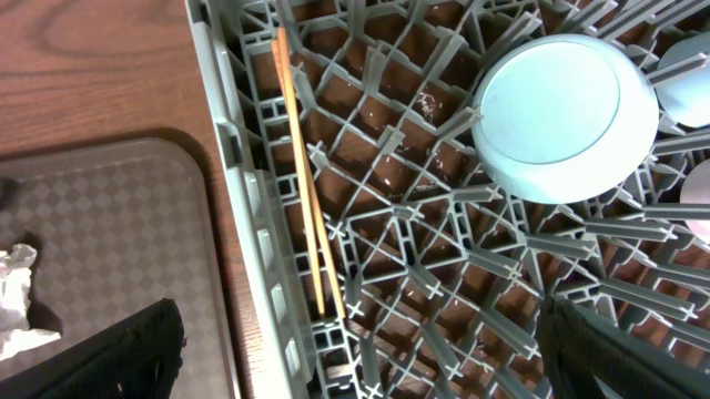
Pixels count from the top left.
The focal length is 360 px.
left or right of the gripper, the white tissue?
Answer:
left
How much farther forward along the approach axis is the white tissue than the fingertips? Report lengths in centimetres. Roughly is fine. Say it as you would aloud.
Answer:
fifteen centimetres
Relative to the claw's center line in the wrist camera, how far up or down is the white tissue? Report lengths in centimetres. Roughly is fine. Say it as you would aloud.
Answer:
down: sixteen centimetres
